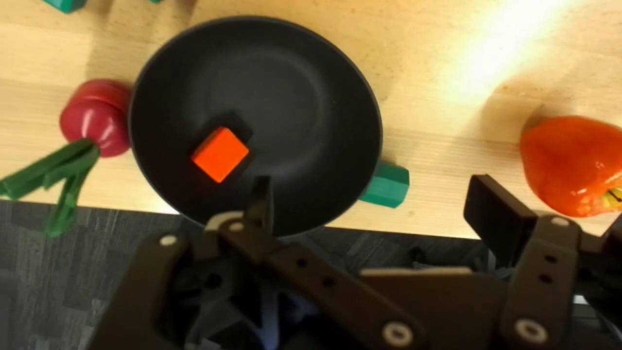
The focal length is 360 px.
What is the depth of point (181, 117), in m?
0.276
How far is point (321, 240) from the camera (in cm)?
167.4
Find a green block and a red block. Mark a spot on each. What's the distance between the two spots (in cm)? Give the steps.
Green block: at (387, 185), depth: about 30.6 cm
Red block: at (220, 154), depth: about 28.5 cm
Gap in the image plane: about 14.0 cm
Depth gap = 30.6 - 28.5 = 2.1 cm
Straight-line distance = sqrt(gap in the image plane^2 + depth gap^2) = sqrt(14.0^2 + 2.1^2) = 14.2 cm
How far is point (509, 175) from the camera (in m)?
0.351
